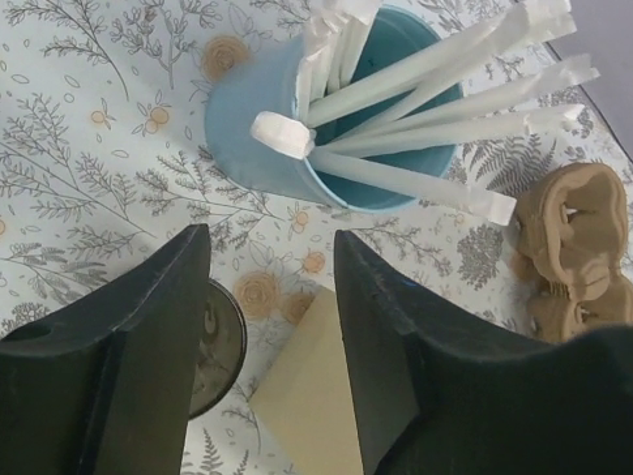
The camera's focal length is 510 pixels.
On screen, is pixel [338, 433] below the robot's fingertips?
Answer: yes
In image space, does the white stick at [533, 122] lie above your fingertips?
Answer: yes
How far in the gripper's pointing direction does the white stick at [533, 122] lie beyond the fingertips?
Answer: roughly 9.6 cm
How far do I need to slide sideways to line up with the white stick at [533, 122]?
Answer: 12.5 cm to the right
